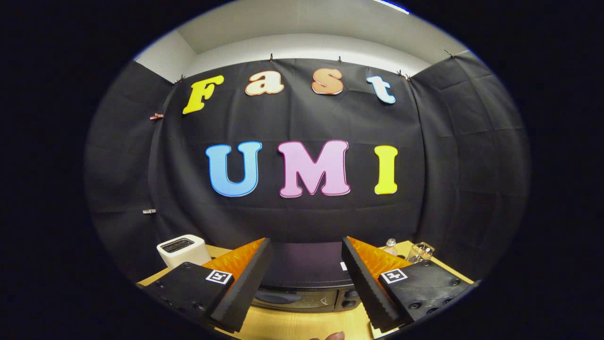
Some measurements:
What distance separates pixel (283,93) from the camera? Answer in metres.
Approximately 0.763 meters.
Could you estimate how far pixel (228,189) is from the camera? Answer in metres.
Close to 0.760 meters.
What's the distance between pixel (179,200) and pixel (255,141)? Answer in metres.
I get 0.660 meters.
